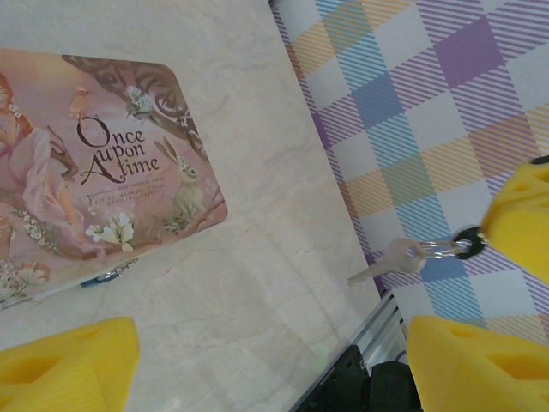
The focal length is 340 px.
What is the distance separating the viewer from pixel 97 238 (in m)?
0.26

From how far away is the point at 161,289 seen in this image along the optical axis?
372 millimetres

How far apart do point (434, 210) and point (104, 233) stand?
0.62 meters

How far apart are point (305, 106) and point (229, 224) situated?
37.1 cm

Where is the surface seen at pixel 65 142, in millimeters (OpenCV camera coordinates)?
(-158, -50, 259)

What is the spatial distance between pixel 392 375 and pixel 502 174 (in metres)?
0.41

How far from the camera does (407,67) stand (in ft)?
2.14

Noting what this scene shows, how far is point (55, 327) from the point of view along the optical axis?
0.957 ft

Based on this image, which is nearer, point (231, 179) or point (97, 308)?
point (97, 308)

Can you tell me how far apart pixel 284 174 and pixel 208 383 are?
350 mm

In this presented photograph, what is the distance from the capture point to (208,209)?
0.34 metres

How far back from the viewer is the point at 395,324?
28.71 inches

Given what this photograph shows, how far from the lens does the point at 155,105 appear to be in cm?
33.0

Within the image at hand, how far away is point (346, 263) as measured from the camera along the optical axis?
65.7 centimetres

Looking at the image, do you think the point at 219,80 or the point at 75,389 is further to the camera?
the point at 219,80

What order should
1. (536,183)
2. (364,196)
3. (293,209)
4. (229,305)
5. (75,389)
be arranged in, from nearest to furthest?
(75,389) < (536,183) < (229,305) < (293,209) < (364,196)

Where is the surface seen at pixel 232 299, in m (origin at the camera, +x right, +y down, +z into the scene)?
(-0.048, 0.120, 0.438)
